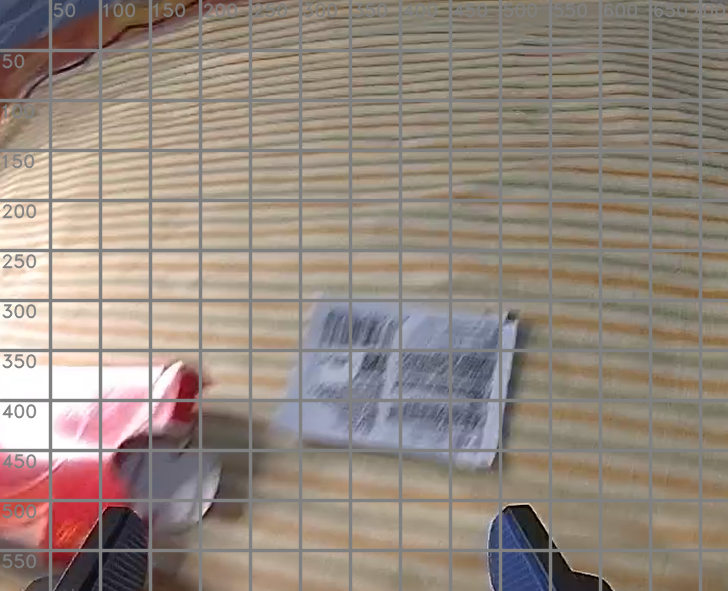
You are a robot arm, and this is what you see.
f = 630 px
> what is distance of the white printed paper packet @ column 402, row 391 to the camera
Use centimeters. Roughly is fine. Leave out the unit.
22
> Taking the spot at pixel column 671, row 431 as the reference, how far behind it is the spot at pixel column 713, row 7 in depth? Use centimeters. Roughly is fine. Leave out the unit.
12
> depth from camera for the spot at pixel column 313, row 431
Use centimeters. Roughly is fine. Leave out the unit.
22
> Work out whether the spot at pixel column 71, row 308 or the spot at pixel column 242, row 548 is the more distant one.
spot at pixel column 71, row 308
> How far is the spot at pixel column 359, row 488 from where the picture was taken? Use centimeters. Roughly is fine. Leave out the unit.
20
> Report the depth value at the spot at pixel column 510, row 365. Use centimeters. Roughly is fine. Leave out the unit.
21
